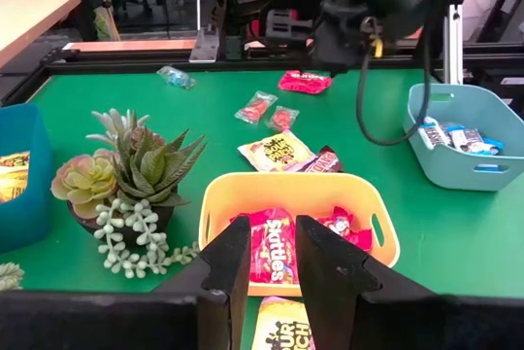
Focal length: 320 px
Of the plant @ column 84, row 185 and the yellow candy packet @ column 278, row 154, the camera is closer to the plant.
Of the red candy packet @ column 298, row 82 and the red pack @ column 274, row 257, the lower depth value goes to the red pack.
To fit around the plant @ column 84, row 185, the fingers should spread fifty-nine millimetres.
